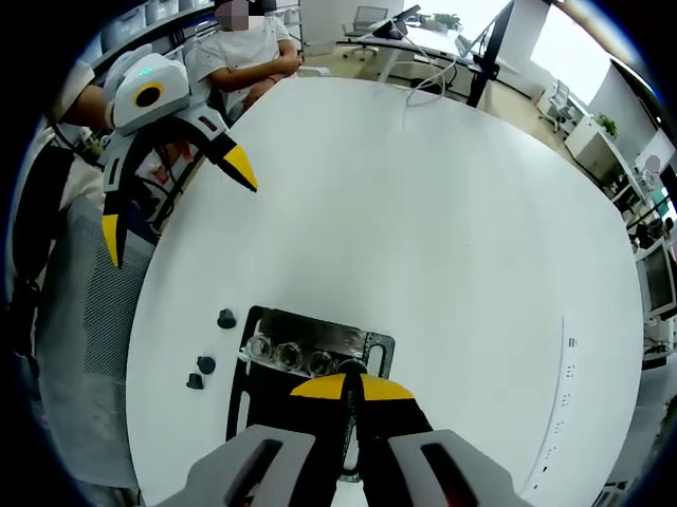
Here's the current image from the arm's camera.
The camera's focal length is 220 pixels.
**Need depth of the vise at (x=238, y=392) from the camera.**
About 16.9 cm.

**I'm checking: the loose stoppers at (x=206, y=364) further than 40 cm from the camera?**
No.

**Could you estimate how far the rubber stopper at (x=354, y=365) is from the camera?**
About 12.4 cm.

